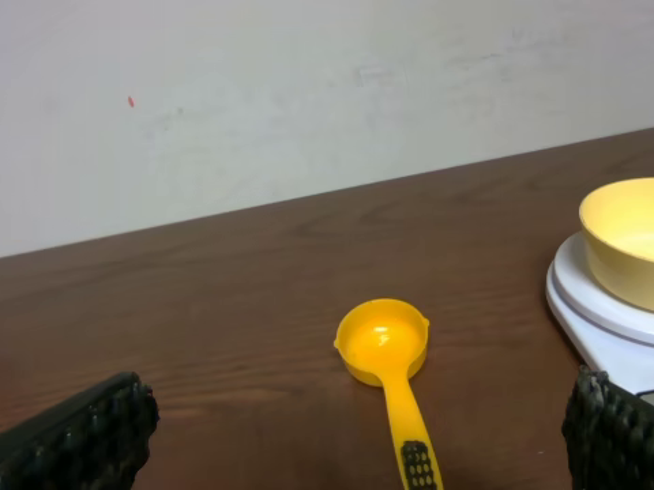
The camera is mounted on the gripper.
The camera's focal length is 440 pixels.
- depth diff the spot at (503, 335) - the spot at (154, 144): -25.6 centimetres
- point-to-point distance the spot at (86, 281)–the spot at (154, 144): 18.4 centimetres
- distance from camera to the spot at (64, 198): 60.5 centimetres
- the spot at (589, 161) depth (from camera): 54.1 centimetres
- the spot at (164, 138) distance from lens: 57.3 centimetres
